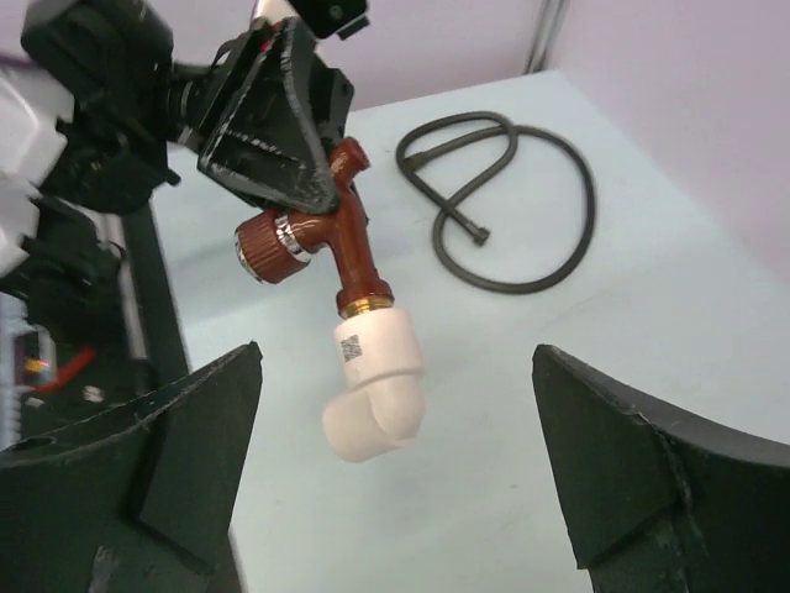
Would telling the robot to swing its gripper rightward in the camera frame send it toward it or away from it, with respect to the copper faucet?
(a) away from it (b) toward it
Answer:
a
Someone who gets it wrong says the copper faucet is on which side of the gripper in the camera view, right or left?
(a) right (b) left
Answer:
a
